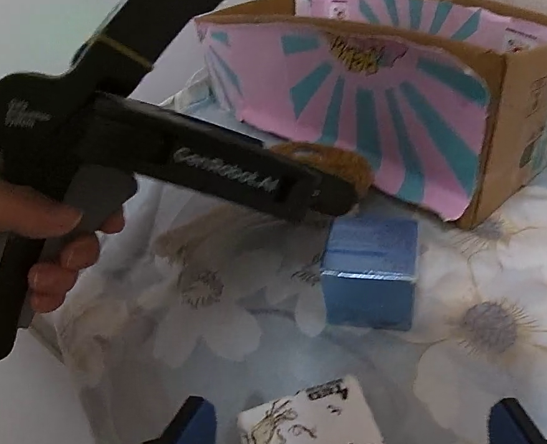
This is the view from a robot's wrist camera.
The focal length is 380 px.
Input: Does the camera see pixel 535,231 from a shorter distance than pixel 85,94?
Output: Nope
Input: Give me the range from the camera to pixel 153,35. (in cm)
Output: 9.6 cm
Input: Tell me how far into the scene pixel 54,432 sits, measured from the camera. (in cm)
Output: 42.6 cm
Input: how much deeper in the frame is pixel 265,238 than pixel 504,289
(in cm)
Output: 5.6 cm
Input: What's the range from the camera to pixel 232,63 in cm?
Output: 28.7 cm
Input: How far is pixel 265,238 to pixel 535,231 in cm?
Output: 14.2 cm
